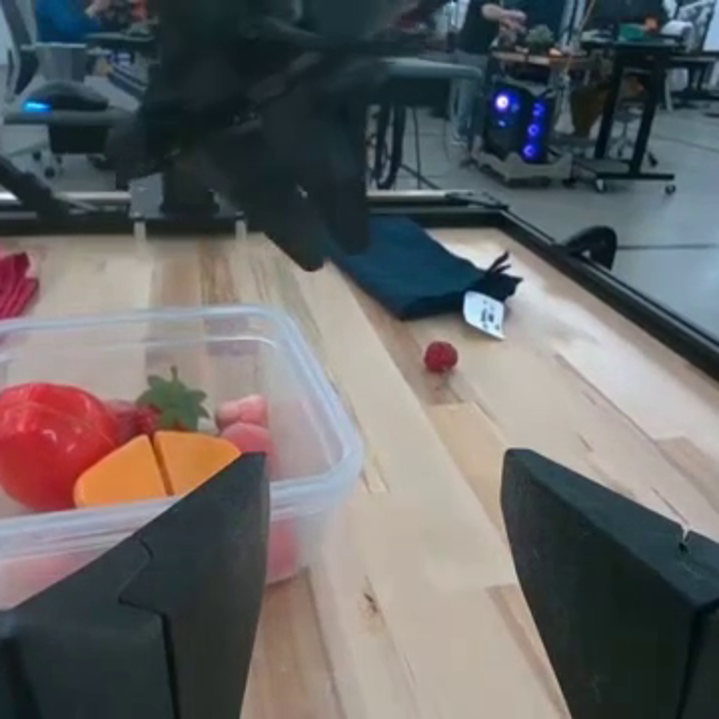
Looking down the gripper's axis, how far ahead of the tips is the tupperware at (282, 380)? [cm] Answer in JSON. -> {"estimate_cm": 22}
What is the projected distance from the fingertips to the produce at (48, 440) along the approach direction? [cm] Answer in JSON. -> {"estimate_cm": 16}
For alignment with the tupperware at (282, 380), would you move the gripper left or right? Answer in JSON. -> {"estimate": "left"}
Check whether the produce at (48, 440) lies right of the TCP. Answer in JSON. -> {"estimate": false}
